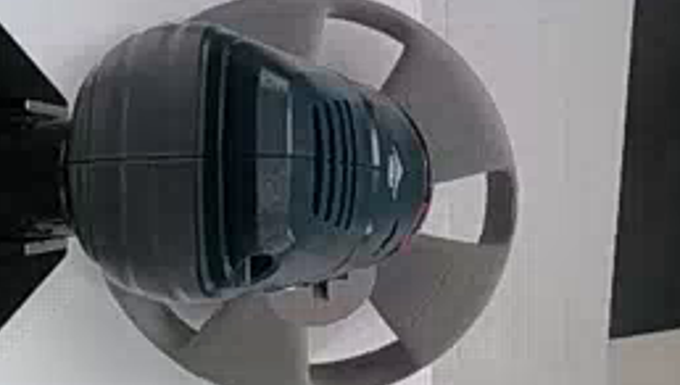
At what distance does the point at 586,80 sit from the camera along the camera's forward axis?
1.09 metres

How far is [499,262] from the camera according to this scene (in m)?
0.39

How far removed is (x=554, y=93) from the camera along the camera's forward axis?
1.09 meters

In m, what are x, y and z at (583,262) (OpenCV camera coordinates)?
(0.497, 0.142, 1.214)

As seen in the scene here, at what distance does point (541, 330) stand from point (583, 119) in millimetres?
452

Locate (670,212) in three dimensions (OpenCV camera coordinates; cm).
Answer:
(71.0, 4.1, 128.4)

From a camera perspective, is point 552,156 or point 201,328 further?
point 552,156

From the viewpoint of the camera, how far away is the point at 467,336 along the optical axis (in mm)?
1213

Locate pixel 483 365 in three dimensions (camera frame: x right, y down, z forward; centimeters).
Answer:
(30.1, 36.5, 124.3)

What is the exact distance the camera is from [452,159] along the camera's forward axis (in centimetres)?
36.4

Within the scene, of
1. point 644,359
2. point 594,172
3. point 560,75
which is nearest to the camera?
point 560,75

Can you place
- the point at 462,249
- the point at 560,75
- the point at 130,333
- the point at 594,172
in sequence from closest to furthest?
1. the point at 462,249
2. the point at 130,333
3. the point at 560,75
4. the point at 594,172

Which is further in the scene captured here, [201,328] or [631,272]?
[631,272]

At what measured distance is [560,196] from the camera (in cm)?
115.4

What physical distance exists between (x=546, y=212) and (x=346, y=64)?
33.69 inches

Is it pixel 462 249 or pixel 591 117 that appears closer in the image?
pixel 462 249

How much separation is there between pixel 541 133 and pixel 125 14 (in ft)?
2.93

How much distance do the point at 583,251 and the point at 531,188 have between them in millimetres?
194

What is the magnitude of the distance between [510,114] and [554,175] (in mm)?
160

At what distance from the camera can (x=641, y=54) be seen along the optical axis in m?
1.14

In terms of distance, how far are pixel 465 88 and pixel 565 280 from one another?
0.98 metres

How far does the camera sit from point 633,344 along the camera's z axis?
1.40 metres

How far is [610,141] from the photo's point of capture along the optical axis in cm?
114.0
